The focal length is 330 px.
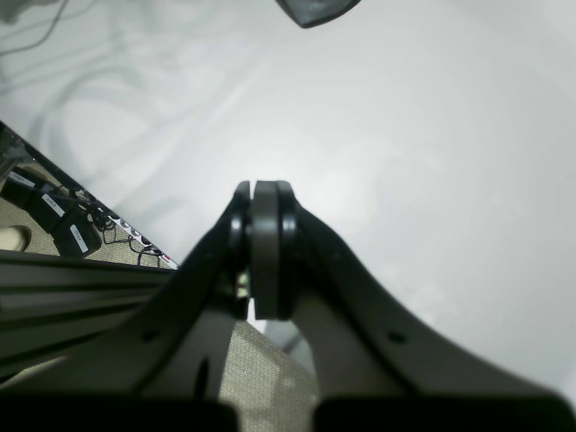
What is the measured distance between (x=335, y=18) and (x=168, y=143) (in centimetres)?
21.1

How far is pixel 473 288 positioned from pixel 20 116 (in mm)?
467

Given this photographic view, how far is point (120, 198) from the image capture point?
307 millimetres

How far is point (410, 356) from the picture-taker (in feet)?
0.177

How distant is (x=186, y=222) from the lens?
0.997ft

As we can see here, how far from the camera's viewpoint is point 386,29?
0.333m

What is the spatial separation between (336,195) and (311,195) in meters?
0.024

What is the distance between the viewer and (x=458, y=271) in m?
0.297

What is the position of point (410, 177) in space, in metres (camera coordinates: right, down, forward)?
(0.112, -0.036, 0.311)

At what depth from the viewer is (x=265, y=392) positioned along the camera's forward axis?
3.017ft

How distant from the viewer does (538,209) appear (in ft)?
1.001

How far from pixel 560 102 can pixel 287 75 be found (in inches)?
10.14

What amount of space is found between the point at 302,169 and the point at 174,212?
12.8 centimetres

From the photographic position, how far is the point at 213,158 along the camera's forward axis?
0.313 m

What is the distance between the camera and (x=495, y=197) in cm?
30.7

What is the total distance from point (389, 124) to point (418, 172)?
5.3 cm

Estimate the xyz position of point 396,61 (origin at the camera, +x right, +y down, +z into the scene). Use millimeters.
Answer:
(106, -151, 328)

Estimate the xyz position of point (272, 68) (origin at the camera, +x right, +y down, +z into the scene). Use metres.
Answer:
(-0.016, -0.147, 0.328)
